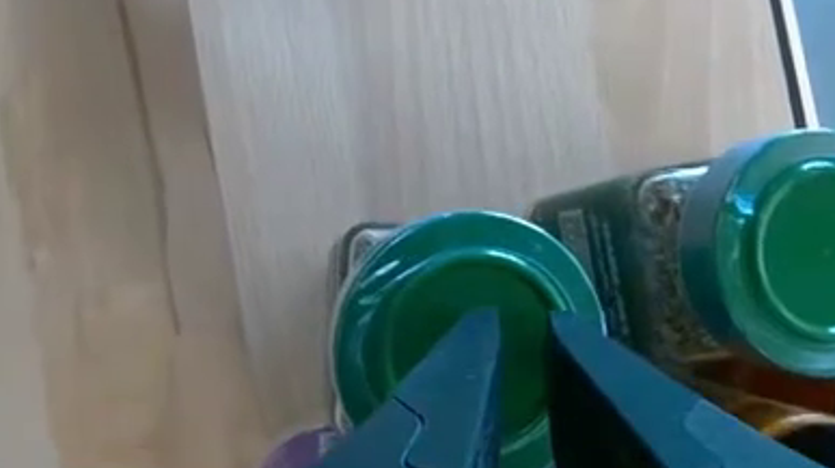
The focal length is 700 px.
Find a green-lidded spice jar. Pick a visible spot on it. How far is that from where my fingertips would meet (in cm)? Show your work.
Where the fingertips would meet: at (524, 335), depth ≈ 10.9 cm
Green-lidded spice jar: at (754, 257), depth ≈ 11.9 cm
Ahead = object depth - fingertip depth = 11.9 - 10.9 = 1.0 cm
Right of the fingertips ≈ 4.0 cm
Down from the fingertips ≈ -1.2 cm
Total distance = sqrt(ahead^2 + right^2 + down^2) = sqrt(1.0^2 + 4.0^2 + (-1.2)^2) = 4.3 cm
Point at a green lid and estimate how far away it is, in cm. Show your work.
Location: (801, 227)
Edge pixels: (786, 136), (821, 375)
Size in pixels = sqrt((821 - 786)^2 + (375 - 136)^2) = 242 px
Actual size ≈ 4.2 cm
Depth = focal length * actual size / size in pixels = 700 * 4.2 / 242 = 12.1 cm
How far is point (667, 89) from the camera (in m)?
0.236
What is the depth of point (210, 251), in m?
0.245
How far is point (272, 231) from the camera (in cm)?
20.6
